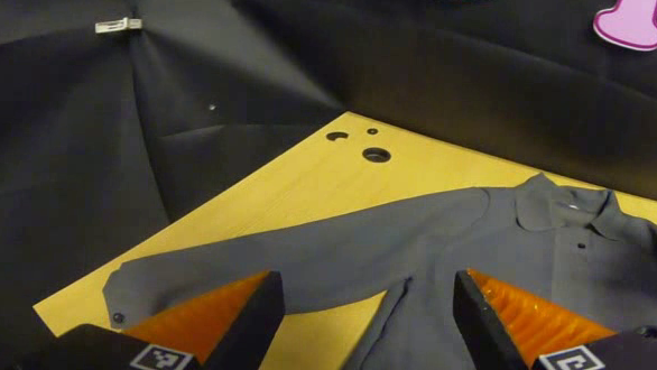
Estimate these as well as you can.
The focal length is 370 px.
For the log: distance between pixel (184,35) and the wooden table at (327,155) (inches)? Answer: Around 16.2 inches
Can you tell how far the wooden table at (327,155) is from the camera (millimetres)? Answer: Around 640 millimetres
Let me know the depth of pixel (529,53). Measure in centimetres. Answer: Around 46.0 centimetres
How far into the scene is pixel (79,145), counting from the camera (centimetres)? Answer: Around 59.5 centimetres
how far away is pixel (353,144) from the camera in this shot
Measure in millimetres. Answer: Around 679 millimetres
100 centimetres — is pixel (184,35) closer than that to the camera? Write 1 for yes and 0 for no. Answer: 1
